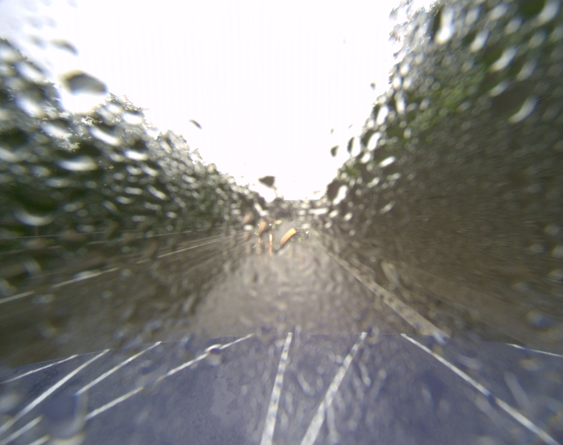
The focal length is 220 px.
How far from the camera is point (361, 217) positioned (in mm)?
11482

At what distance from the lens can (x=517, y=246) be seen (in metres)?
3.22

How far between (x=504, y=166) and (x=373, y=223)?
5.66 meters

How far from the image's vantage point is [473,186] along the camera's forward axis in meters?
4.38

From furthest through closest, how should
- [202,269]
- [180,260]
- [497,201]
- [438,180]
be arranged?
[180,260] → [202,269] → [438,180] → [497,201]

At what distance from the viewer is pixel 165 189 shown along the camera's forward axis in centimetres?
3696

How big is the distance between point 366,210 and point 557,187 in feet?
26.3

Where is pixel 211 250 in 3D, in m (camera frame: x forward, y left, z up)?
(13.04, 4.06, -1.65)

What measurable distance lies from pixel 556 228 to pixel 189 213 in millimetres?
37883

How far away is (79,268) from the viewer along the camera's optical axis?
8.28 metres

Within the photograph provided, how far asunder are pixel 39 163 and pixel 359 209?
29284 millimetres

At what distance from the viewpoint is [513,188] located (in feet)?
11.7

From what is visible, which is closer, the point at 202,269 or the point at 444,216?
the point at 444,216

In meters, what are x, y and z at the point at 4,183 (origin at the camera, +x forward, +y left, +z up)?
(16.62, 19.78, 2.80)

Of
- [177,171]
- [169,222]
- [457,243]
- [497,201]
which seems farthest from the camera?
[177,171]

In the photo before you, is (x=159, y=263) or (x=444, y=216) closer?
(x=444, y=216)

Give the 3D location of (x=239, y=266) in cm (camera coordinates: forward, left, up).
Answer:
(813, 153, -163)

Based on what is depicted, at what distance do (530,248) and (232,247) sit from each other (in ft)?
43.2

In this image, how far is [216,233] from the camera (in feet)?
75.0

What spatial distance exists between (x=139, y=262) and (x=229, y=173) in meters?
61.1

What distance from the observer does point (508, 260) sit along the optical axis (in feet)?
10.9

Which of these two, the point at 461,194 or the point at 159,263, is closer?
the point at 461,194

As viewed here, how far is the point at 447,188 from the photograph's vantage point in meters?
5.17
